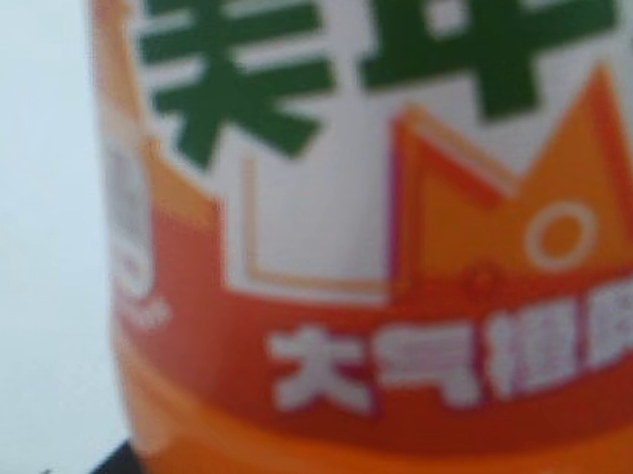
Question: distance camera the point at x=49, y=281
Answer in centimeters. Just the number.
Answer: 26.3

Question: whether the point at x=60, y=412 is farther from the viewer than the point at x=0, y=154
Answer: No.

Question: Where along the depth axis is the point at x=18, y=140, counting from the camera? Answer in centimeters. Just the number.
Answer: 33.8

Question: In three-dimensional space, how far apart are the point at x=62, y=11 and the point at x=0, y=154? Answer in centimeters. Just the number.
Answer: 17.3

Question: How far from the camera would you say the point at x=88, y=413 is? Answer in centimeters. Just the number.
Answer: 21.7

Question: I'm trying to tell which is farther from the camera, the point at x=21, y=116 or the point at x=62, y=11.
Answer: point at x=62, y=11

